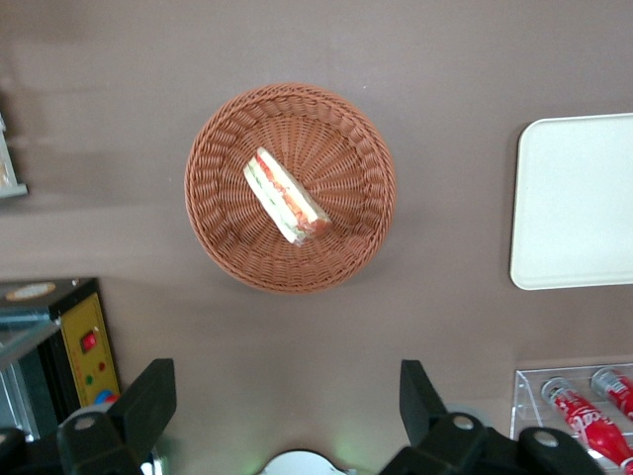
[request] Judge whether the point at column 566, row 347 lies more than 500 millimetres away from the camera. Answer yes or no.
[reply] Yes.
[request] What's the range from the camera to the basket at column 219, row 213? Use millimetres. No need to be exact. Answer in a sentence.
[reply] The picture puts the basket at column 219, row 213 at a depth of 574 millimetres.
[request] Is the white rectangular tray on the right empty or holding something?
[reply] The part of it in view is empty.
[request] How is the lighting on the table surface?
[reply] Fairly even, with soft shadows
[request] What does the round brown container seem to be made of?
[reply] It seems to be made of woven wicker or a similar woven material.
